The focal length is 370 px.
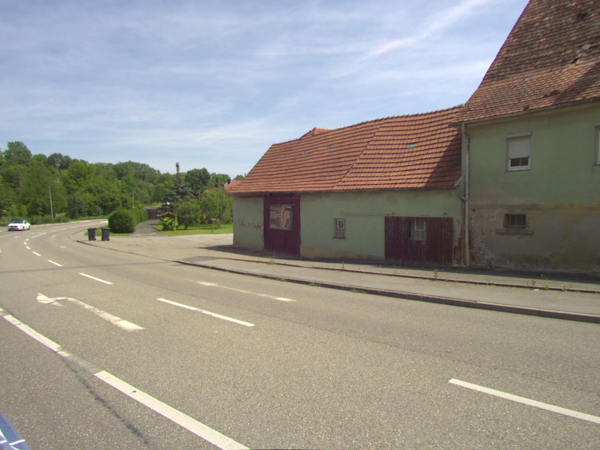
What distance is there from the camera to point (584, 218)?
11.2 metres

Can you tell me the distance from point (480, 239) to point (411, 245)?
2556 millimetres

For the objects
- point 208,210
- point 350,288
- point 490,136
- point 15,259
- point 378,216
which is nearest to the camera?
point 350,288

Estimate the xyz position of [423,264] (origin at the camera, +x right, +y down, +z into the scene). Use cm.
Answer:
(484, 152, 1492)

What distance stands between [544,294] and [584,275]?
200 inches

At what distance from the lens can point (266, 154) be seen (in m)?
29.5

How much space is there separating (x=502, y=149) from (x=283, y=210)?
12277mm

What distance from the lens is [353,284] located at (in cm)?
956

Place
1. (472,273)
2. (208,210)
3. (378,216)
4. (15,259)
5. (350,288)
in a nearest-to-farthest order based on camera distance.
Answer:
1. (350,288)
2. (472,273)
3. (378,216)
4. (15,259)
5. (208,210)

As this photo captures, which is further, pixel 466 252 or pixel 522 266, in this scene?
pixel 466 252

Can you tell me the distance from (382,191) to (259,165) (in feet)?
48.1

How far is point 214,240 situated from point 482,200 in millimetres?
28972

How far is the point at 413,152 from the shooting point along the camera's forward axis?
17360 mm

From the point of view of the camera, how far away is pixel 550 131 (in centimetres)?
1182

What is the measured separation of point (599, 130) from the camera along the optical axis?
11.0 metres

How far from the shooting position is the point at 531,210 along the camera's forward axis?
12.2 meters

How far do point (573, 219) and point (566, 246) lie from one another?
80 cm

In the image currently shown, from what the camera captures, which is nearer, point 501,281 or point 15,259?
point 501,281

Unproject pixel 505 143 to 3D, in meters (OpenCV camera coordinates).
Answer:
(6.85, -2.66, 12.82)

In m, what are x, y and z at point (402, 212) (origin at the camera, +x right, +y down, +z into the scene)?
(4.19, -0.51, 15.62)

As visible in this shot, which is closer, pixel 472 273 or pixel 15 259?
pixel 472 273

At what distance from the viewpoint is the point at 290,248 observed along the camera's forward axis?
71.6ft

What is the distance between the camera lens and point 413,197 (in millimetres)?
15161
